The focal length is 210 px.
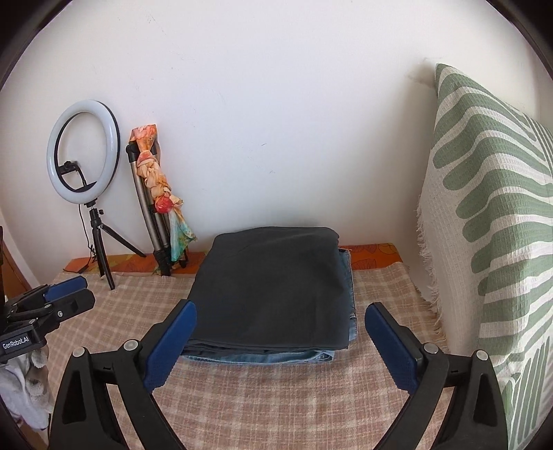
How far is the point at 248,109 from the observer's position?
1.038 feet

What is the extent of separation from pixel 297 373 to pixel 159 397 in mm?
216

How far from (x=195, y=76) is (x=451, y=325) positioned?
1.998 feet

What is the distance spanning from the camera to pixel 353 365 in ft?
0.82

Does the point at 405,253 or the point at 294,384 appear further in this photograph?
the point at 405,253

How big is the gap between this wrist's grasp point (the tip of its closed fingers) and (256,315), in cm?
15.1

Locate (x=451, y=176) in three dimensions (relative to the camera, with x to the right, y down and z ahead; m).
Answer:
(0.270, -0.098, 0.242)

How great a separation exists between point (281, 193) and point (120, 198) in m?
0.40

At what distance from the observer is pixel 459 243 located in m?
0.24

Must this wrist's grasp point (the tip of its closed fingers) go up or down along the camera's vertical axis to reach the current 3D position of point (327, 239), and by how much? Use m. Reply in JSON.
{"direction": "up", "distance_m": 0.037}

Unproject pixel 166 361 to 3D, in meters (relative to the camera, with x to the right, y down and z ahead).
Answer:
(-0.051, 0.055, 0.074)

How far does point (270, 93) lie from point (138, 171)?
0.27 meters

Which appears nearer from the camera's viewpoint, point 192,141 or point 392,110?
point 392,110

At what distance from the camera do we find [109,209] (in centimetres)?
43.8

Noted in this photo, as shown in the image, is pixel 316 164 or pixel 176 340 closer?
pixel 176 340

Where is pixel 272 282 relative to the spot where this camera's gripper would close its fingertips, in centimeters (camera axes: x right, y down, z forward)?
(-1.2, 2.5, 17.4)

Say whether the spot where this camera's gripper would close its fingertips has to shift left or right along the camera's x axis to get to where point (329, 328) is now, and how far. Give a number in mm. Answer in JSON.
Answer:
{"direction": "right", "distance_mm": 57}

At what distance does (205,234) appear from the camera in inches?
18.73

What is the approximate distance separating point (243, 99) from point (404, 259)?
20.41 inches

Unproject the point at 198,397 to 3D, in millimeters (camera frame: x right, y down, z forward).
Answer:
(-115, 224, 225)

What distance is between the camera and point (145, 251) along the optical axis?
51.7cm

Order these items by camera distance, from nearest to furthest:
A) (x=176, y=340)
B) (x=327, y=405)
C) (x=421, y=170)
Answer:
(x=176, y=340), (x=327, y=405), (x=421, y=170)

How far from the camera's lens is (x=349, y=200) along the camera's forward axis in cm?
40.9

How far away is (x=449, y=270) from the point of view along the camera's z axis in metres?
0.26

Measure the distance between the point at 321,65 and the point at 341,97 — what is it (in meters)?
0.07

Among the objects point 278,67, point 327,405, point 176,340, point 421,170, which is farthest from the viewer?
point 421,170

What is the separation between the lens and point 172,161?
37.2cm
